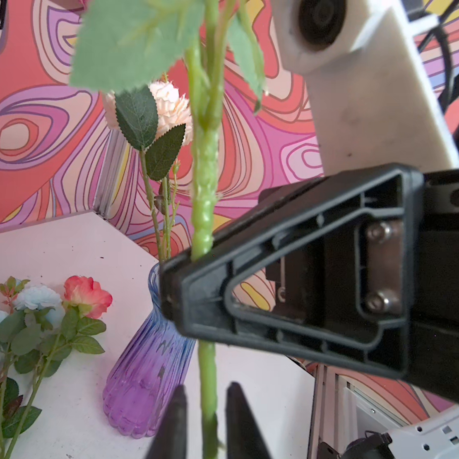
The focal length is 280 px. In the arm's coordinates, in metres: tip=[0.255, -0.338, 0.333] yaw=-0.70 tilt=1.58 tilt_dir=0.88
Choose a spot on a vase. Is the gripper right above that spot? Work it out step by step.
Vase: at (150, 369)
Spot straight below the gripper: (201, 404)
Gap right in the image ≈ 0.019 m, ignoring height (the point only appears left of the landing spot because of the viewpoint)
Gap up in the image ≈ 0.181 m
Image right, in the arm's axes = (cos(yaw), sin(yaw)) = (cos(-0.70), sin(-0.70)) = (0.765, -0.644)
Image up, in the arm's axes = (-sin(yaw), cos(yaw)) = (0.644, 0.765)
Move = gap right · image right + gap up · image up = 0.019 · (0.765, -0.644) + 0.181 · (0.644, 0.765) = (0.131, 0.126) m
Goal = tip + move = (0.255, -0.338) + (0.131, 0.126) = (0.386, -0.212) m
Length of the move = √(0.131² + 0.126²) = 0.182 m
Lined up (within 0.02 m)? 0.182 ≥ 0.02, so no
